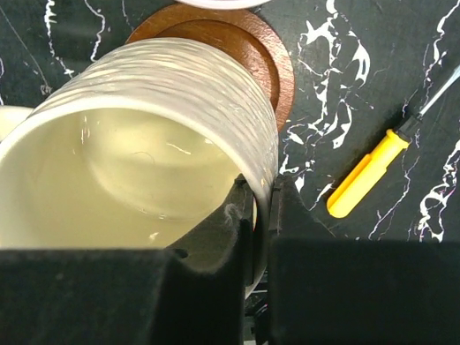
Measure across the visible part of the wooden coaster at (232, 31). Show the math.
True span: about 9.1 cm
Edge pixels: (159, 10), (293, 87)
Apparent span = sqrt((293 - 159)^2 + (87 - 10)^2) = 155 px
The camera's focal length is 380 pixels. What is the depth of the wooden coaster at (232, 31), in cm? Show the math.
Distance from the camera = focal length * true span / apparent span = 380 * 9.1 / 155 = 22.3 cm
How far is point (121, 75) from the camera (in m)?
0.123
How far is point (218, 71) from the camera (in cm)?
14.3
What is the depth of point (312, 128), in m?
0.277
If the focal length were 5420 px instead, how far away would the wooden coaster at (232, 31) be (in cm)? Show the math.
Distance from the camera = focal length * true span / apparent span = 5420 * 9.1 / 155 = 318.2 cm
